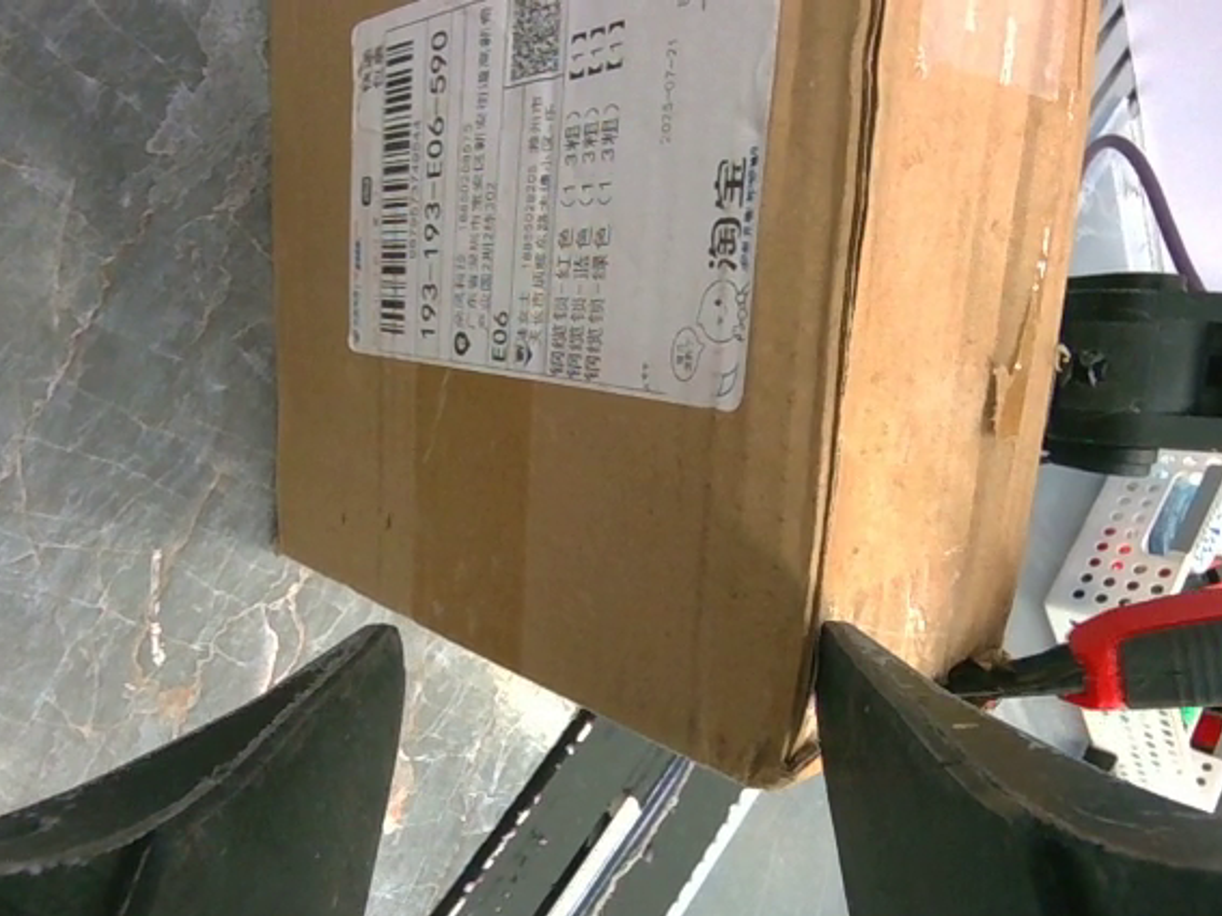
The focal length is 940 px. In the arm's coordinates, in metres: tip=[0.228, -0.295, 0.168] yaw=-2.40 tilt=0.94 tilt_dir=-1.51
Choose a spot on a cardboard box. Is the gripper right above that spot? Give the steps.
Cardboard box: at (621, 526)
Going straight down, the gripper lands at: (241, 502)
Offset right in the image ≈ 0.010 m
Offset up in the image ≈ 0.015 m (measured in the arm's xy plane; from this camera angle, the point appears below the landing spot)
Image right, in the arm's axes = (cos(yaw), sin(yaw)) = (cos(-2.40), sin(-2.40)) = (-0.737, -0.675)
Image up, in the arm's axes = (-sin(yaw), cos(yaw)) = (0.675, -0.737)
Move = offset right × image right + offset up × image up = 0.010 × (-0.737, -0.675) + 0.015 × (0.675, -0.737) = (0.003, -0.018) m
Target = tip + move = (0.228, -0.295) + (0.003, -0.018) = (0.231, -0.313) m
Length of the move = √(0.003² + (-0.018)²) = 0.018 m
Lined up (within 0.02 m)? 0.018 < 0.02, so yes
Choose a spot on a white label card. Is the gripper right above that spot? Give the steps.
White label card: at (557, 119)
Going straight down, the gripper lands at: (241, 502)
Offset right in the image ≈ 0.012 m
Offset up in the image ≈ 0.083 m
Image right, in the arm's axes = (cos(yaw), sin(yaw)) = (cos(-2.40), sin(-2.40)) = (-0.737, -0.675)
Image up, in the arm's axes = (-sin(yaw), cos(yaw)) = (0.675, -0.737)
Move = offset right × image right + offset up × image up = 0.012 × (-0.737, -0.675) + 0.083 × (0.675, -0.737) = (0.047, -0.069) m
Target = tip + move = (0.228, -0.295) + (0.047, -0.069) = (0.275, -0.364) m
Length of the move = √(0.047² + (-0.069)²) = 0.083 m
Lined up (within 0.02 m)? 0.083 ≥ 0.02, so no
